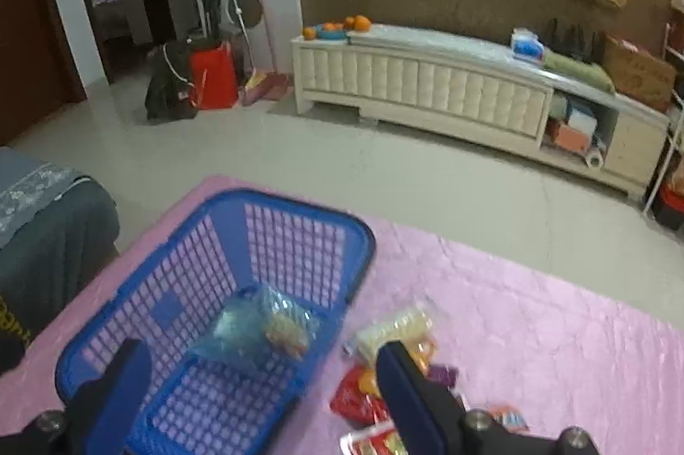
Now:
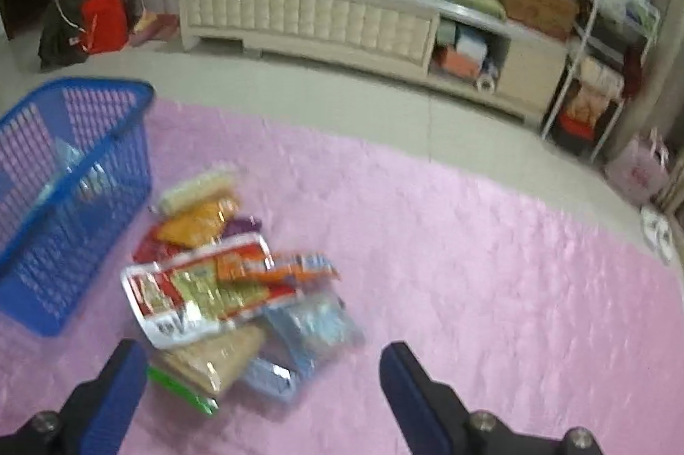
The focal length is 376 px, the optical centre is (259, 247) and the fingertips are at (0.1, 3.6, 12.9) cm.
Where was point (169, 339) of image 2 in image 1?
out of view
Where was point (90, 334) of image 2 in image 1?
out of view
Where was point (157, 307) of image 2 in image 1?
out of view
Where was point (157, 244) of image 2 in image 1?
[360, 395]
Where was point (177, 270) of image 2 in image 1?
[393, 433]
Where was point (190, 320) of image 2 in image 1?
out of view
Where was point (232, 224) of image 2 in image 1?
[431, 372]
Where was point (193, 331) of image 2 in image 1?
out of view
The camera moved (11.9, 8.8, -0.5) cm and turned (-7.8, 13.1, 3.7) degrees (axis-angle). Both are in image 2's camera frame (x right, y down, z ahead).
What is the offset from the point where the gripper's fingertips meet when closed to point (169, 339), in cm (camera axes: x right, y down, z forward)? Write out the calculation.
Same point in image 1: out of view, so can't triangulate
Estimated depth ≈ 25.8 cm
Right of the camera ≈ -6.4 cm
Down from the camera ≈ 6.6 cm
Offset = (right, down, depth) − fingertips = (-6.4, 6.6, 25.8) − (0.1, 3.6, 12.9) = (-6.5, 3.0, 12.9) cm
Is that point where the fingertips would close? no
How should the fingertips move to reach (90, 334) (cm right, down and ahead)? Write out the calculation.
Same point in image 1: out of view, so can't triangulate
Estimated depth ≈ 29.6 cm
Right of the camera ≈ -14.6 cm
Down from the camera ≈ 7.6 cm
Offset = (right, down, depth) − fingertips = (-14.6, 7.6, 29.6) − (0.1, 3.6, 12.9) = (-14.7, 4.0, 16.7) cm
Is that point where the fingertips would close? no
